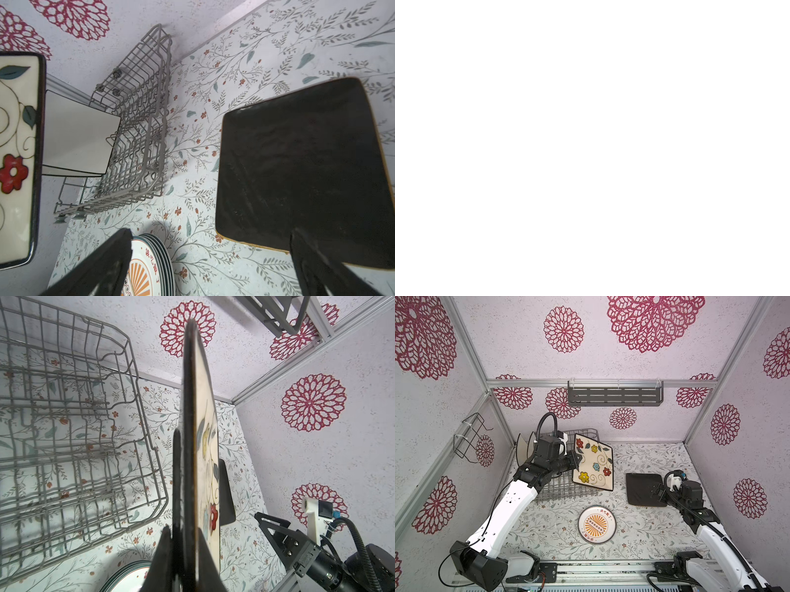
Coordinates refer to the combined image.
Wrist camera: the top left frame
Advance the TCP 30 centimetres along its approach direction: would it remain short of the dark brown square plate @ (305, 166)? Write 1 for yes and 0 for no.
0
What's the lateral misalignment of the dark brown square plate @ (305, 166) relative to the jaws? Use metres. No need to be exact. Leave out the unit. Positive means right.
+0.13
